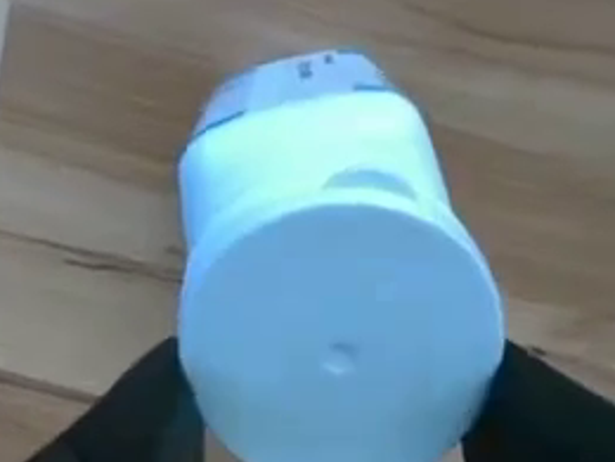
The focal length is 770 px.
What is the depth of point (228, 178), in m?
0.106
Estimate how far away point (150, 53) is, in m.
0.165
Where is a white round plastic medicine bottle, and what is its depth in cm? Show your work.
Position in the image: (339, 309)
Opposite edges: (179, 332), (461, 222)
Apparent size = √((461 − 179)² + (332 − 222)²) = 303 px
Real size ≈ 3.6 cm
Distance = focal length × real size / apparent size = 770 × 3.6 / 303 = 9.1 cm
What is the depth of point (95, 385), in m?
0.192
